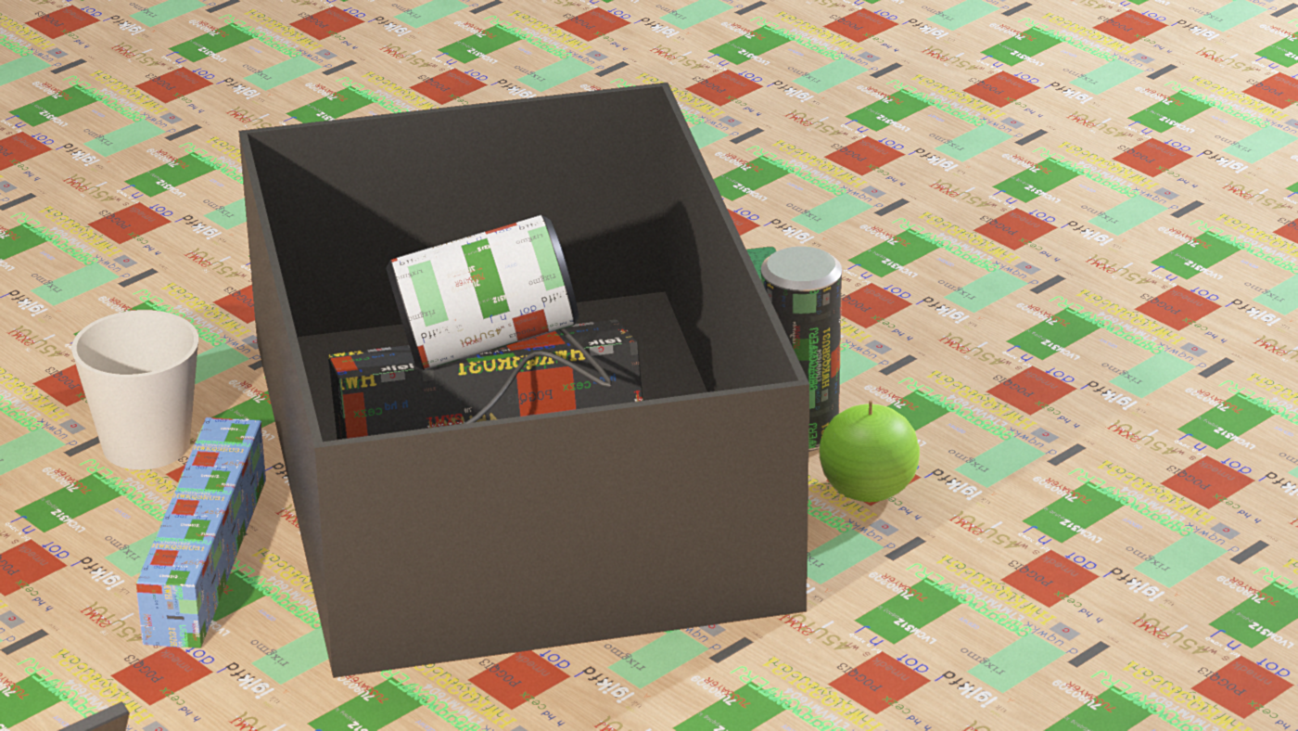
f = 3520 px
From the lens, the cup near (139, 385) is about two hundred thirty-one centimetres away.
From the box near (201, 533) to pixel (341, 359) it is eighteen centimetres.
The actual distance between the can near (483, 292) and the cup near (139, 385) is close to twenty-five centimetres.
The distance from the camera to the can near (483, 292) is two hundred twenty-three centimetres.
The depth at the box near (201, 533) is two hundred twenty-one centimetres.
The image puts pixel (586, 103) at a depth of two hundred forty-four centimetres.
